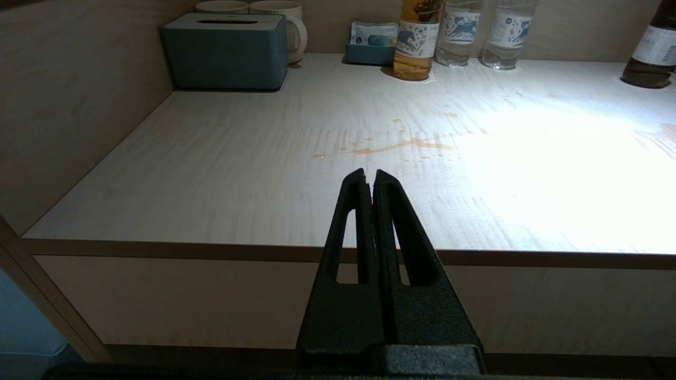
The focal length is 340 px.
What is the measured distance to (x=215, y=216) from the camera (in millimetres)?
291

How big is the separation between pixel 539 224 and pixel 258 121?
31.7cm

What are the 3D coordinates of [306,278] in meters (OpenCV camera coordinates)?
(-0.028, 0.071, 0.289)

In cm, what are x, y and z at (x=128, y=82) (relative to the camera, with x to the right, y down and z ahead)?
(-23.4, -12.5, 37.7)

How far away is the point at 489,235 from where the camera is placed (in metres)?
0.278

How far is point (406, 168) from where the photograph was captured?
34.7 centimetres

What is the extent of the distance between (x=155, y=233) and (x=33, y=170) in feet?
0.365

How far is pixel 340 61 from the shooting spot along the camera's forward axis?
595 mm

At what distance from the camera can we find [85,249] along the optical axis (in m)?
0.274

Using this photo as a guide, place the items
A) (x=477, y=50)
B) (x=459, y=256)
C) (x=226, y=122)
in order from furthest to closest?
(x=477, y=50) → (x=226, y=122) → (x=459, y=256)

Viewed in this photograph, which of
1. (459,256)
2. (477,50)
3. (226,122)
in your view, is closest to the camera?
(459,256)

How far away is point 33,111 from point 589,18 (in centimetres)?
80.0

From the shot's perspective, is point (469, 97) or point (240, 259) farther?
point (469, 97)

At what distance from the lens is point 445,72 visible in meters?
0.576

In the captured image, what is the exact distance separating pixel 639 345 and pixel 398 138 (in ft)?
1.069

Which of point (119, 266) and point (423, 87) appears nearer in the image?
point (119, 266)

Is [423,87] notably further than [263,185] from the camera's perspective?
Yes

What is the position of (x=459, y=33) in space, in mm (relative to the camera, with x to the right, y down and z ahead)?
(197, -267, 563)

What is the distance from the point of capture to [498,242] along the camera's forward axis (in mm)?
273

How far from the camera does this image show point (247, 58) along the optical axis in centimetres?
44.6

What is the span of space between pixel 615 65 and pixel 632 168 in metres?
0.398

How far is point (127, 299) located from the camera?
31.3 cm

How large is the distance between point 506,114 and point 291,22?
0.335 meters
